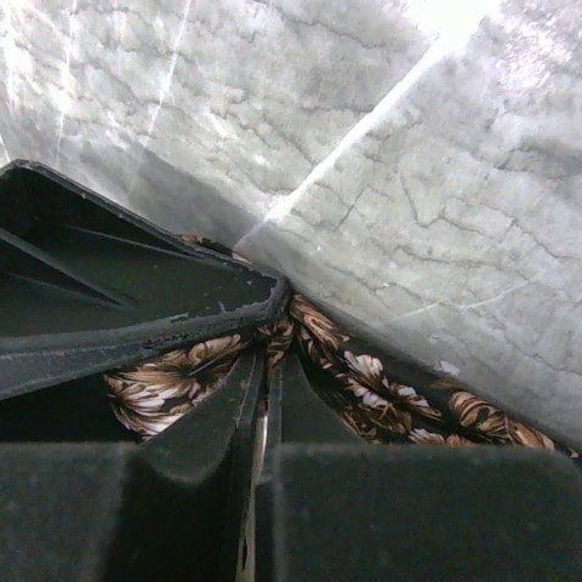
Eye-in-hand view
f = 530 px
1. By how much, and which way, is the fabric at 398,405 off to the side of the gripper in millimetres?
30 millimetres to the right, more or less.
